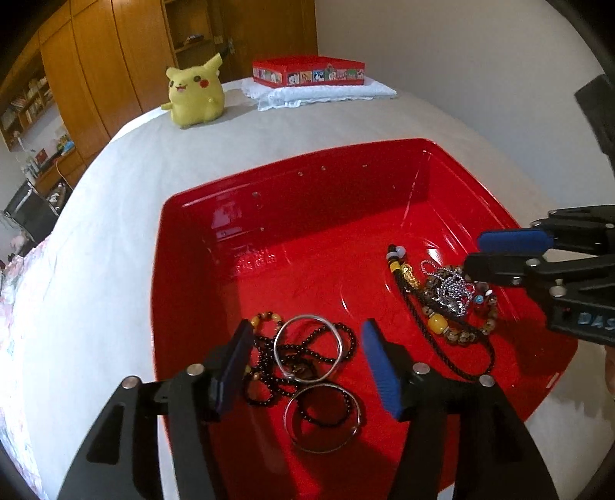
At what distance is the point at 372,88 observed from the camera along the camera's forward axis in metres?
0.457

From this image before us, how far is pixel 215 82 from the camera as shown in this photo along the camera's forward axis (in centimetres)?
35.8

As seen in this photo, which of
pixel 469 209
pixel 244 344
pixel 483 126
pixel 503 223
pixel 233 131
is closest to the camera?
pixel 244 344

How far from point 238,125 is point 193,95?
12.4 centimetres

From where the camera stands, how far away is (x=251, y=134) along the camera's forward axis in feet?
1.148

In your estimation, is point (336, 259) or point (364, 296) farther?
point (336, 259)

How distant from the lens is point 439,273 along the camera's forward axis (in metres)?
0.172

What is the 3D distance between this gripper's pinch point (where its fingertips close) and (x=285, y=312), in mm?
48

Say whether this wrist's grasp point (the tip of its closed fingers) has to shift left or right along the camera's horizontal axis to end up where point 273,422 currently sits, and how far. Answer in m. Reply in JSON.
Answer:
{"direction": "left", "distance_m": 0.023}

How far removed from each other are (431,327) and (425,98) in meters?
1.154

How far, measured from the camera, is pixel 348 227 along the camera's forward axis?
218 mm

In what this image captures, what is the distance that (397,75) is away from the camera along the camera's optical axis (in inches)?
36.88

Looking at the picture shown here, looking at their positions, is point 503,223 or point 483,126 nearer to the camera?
point 503,223

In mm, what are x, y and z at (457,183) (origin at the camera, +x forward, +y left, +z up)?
(176, -135, 71)

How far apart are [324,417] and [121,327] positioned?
0.643 ft

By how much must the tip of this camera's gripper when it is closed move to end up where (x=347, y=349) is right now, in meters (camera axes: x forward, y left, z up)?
(0.026, -0.028, -0.026)

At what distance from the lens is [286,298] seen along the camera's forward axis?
0.182 m

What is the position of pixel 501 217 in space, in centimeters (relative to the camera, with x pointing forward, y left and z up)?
(13.9, -15.2, 3.5)

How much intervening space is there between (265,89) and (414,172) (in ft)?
1.488

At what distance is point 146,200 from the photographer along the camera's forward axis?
0.887 feet

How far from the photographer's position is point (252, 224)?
0.677ft

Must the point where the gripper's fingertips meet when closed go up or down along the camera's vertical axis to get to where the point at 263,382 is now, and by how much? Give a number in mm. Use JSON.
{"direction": "down", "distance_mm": 46}

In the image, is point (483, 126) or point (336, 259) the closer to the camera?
point (336, 259)

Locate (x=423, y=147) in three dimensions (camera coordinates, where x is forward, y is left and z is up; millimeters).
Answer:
(192, -111, 111)

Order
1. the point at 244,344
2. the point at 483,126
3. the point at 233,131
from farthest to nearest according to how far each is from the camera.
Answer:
the point at 483,126, the point at 233,131, the point at 244,344

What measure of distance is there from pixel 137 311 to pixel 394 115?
526 millimetres

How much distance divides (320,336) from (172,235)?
0.130 meters
